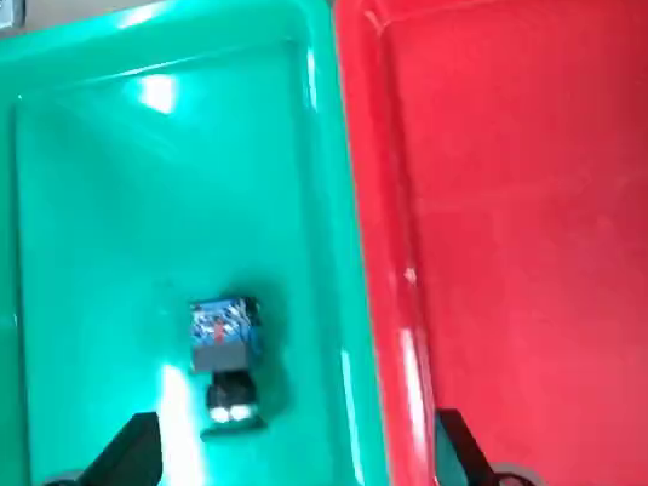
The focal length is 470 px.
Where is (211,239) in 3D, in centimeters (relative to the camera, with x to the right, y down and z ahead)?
(-7.1, -0.2, 29.7)

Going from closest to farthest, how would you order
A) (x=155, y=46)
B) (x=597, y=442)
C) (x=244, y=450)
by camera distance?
(x=597, y=442) → (x=244, y=450) → (x=155, y=46)

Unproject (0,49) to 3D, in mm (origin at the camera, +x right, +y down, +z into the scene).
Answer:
(-207, -124, 302)

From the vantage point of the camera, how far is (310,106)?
0.942 ft

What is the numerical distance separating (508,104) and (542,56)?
3.4cm

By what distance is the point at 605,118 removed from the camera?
0.261 meters

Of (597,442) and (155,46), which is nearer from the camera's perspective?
(597,442)

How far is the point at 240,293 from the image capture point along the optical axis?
29.0cm

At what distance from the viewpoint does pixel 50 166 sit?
12.71 inches

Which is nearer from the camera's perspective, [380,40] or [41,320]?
[380,40]

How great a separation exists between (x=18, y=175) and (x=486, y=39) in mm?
321

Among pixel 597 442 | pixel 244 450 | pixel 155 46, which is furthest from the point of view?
pixel 155 46

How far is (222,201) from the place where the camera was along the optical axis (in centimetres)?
29.8

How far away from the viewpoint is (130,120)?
0.315m

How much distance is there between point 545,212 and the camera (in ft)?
0.860

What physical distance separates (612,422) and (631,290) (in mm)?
71

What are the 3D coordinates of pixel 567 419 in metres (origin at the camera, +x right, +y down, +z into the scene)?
(0.132, 0.096, 0.249)

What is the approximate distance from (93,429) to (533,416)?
0.877ft

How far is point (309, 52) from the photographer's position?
0.908 ft

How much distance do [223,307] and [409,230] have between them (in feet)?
0.381

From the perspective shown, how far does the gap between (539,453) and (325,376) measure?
124 mm

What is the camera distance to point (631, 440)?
9.55 inches

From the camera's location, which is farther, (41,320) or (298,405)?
(41,320)
